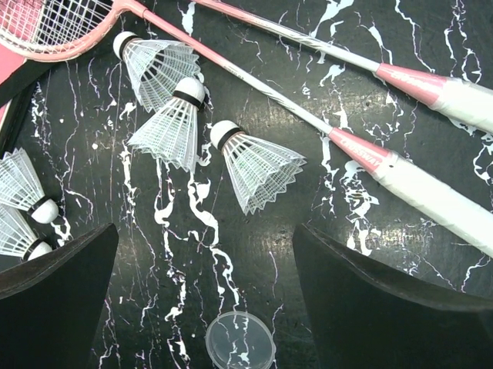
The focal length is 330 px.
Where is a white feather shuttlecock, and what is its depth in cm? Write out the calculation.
Pixel: (1, 234)
Opposite edges: (5, 254), (14, 209)
Size in pixels = sqrt((14 - 5)**2 + (254 - 209)**2) = 46 px
Actual size ~ 4.9 cm
Distance from the camera = focal length * actual size / size in pixels = 330 * 4.9 / 46 = 35.2 cm
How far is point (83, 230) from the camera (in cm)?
36.1
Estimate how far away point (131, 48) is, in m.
0.283
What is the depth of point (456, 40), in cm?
24.1
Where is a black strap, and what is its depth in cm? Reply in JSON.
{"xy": [28, 72], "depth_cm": 34.5}
